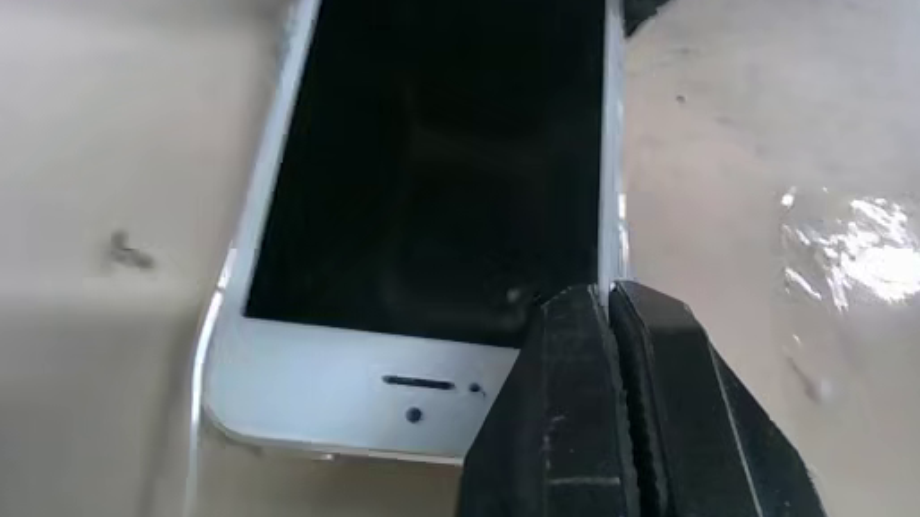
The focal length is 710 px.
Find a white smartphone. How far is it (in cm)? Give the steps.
Location: (435, 186)
Edges: (271, 113), (617, 202)
Size in pixels = sqrt((617 - 271)^2 + (202 - 113)^2) = 357 px
Physical size: about 5.6 cm
Depth = focal length * physical size / size in pixels = 710 * 5.6 / 357 = 11.1 cm
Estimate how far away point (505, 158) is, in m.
0.11
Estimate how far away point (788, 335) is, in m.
0.12
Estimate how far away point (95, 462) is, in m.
0.09
